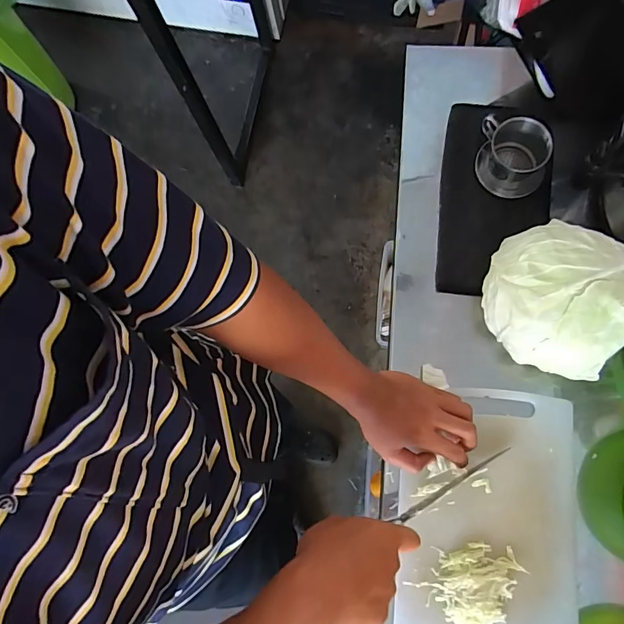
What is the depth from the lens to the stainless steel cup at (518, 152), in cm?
56.2
